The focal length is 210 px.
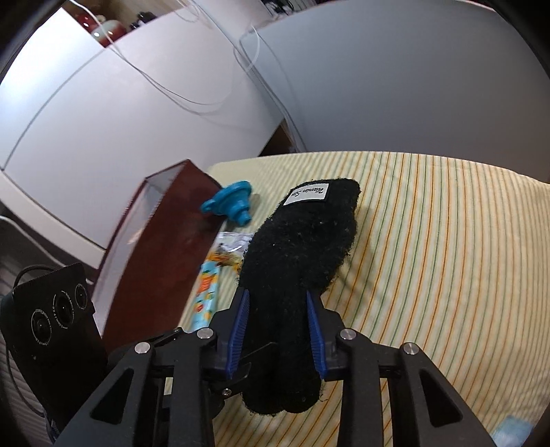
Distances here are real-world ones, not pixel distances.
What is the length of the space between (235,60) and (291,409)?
27.63 inches

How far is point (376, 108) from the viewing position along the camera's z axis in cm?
45.6

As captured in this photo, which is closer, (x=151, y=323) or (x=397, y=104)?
(x=151, y=323)

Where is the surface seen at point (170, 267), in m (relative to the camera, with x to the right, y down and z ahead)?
(-0.133, 0.036, 0.243)

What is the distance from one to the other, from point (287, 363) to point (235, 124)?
55.6cm

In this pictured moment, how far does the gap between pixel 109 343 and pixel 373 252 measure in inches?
12.03

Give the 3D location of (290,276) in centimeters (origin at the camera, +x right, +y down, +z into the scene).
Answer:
(0.9, 2.2, 12.4)

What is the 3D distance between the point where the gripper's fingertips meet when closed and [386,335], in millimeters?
92

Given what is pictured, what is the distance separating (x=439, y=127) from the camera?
1.271 feet

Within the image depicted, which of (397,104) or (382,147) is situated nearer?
(397,104)

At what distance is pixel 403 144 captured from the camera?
514mm

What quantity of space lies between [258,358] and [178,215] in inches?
8.17

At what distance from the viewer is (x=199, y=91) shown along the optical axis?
391 millimetres

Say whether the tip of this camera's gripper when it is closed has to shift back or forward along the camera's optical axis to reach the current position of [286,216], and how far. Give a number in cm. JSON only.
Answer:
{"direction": "forward", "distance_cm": 2.9}

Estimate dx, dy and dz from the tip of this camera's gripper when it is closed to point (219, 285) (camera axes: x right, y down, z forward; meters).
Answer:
(-0.069, 0.021, 0.118)

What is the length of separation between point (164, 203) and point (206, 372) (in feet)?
0.71

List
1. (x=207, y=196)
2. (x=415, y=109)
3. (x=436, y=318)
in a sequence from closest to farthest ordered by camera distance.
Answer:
(x=436, y=318) < (x=207, y=196) < (x=415, y=109)

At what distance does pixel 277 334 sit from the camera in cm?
11.1

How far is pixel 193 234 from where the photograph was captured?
10.51 inches

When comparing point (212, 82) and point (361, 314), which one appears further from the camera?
point (212, 82)

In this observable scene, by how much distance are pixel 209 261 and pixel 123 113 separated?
342mm

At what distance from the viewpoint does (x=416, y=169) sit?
18.3 centimetres

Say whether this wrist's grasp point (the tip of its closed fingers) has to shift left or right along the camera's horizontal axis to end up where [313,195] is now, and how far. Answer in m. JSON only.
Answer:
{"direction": "right", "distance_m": 0.029}

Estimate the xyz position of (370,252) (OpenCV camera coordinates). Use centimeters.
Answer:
(8.4, 1.2, 17.4)

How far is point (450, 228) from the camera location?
0.14m

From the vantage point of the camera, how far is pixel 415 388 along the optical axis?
0.143 feet

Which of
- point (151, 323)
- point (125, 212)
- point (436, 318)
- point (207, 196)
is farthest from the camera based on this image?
point (125, 212)
